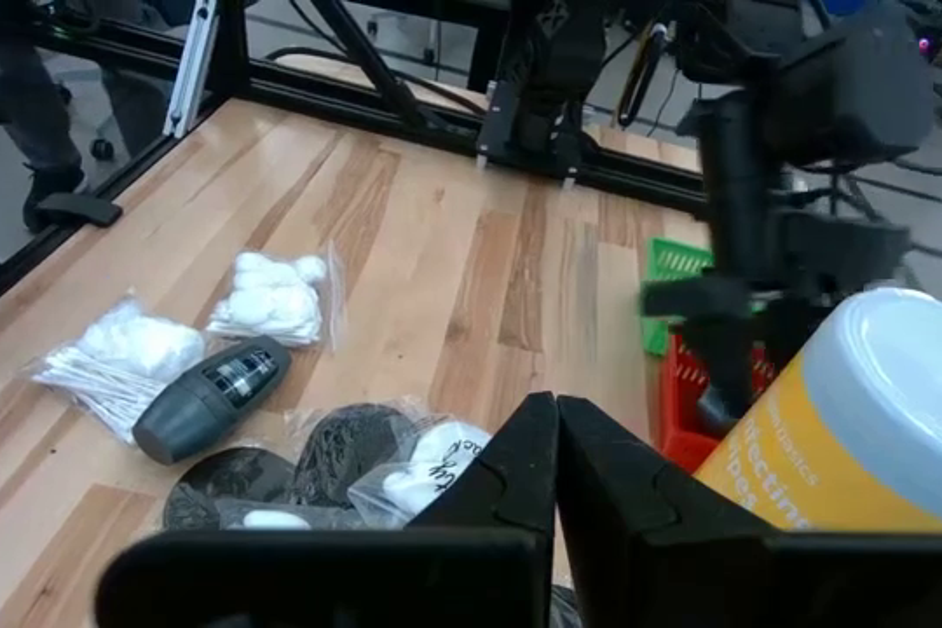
- Which direction and how far sideways to align the fingertips with the white lid? Give it in centimetres.
- right by 15.4cm
- How far forward along the gripper's pointing direction does the red basket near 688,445 sit relative to the gripper's fingertips? Give it in centimetres.
- 24.2cm
- How big a vertical shift, in the tool frame, aims the gripper at the red basket? Give it in centimetres.
- down by 16.6cm
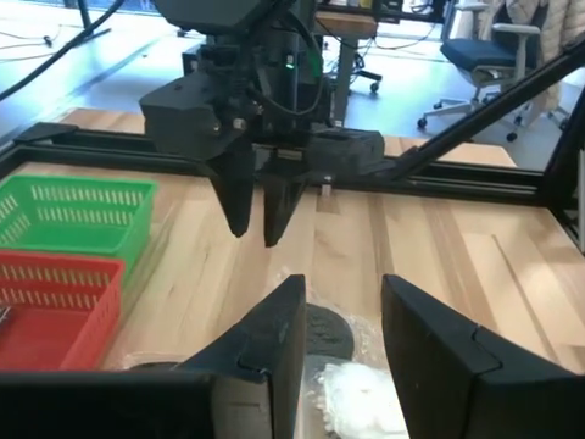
- Which direction and how far sideways to align the fingertips with the green basket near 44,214? Give it in centimetres.
- left by 30.4cm
- How far forward along the gripper's pointing direction does the green basket sit relative to the gripper's fingertips? Give it in centimetres.
- 30.6cm
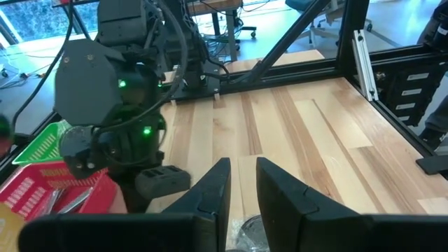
- Which direction and how far sideways to align the fingertips with the red basket near 40,178? Give it in centimetres.
- left by 31.7cm
- How far forward along the gripper's pointing direction does the red basket near 40,178 sit relative to the gripper's fingertips? Give it in centimetres.
- 22.4cm
